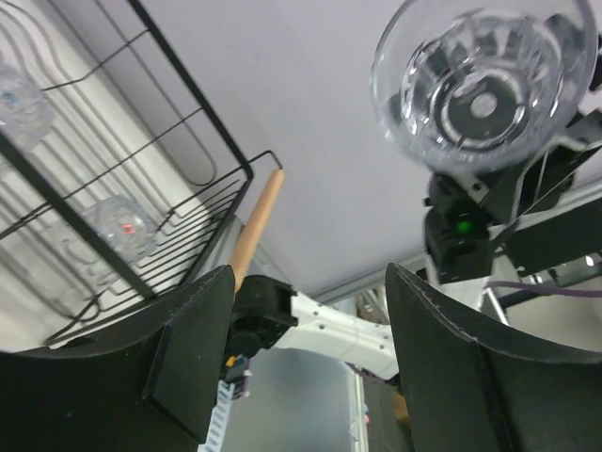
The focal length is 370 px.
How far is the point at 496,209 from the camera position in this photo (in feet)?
0.768

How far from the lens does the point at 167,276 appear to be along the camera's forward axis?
1.679ft

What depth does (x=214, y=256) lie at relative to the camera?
0.638 m

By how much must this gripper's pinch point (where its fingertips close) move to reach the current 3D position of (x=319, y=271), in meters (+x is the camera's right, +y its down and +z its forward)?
(0.029, 0.082, 0.678)

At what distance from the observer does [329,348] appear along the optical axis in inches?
19.53

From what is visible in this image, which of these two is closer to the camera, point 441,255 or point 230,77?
point 441,255

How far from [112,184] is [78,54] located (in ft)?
0.716

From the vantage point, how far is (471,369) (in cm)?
6.8

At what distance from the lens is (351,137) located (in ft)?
2.156

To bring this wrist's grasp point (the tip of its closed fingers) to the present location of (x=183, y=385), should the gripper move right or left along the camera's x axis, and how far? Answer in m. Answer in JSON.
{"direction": "left", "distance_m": 0.032}

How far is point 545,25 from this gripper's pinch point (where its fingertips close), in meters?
0.142

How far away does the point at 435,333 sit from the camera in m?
0.089

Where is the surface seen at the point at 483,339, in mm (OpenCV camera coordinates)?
(36, 23, 73)

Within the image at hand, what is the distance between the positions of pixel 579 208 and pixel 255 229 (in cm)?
71.5

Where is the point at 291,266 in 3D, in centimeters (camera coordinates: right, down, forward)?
(-3.3, 9.0, 82.5)

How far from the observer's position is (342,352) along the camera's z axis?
1.655 ft

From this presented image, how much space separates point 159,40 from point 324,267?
535 mm

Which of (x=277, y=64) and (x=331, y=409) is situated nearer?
(x=277, y=64)

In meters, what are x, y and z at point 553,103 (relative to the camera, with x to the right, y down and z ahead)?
(0.111, -0.055, 0.162)

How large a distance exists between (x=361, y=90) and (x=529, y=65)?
47.9cm

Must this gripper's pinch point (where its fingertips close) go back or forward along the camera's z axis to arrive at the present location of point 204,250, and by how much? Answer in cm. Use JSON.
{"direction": "forward", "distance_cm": 22.3}

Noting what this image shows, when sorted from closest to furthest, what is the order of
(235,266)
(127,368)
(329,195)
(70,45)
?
(127,368), (235,266), (70,45), (329,195)

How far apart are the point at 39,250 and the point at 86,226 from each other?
167mm

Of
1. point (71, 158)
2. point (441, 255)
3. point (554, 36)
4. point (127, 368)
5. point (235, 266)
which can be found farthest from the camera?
point (71, 158)

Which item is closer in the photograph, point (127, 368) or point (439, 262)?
point (127, 368)

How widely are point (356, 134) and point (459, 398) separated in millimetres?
615

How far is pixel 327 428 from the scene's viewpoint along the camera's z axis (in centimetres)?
73.3
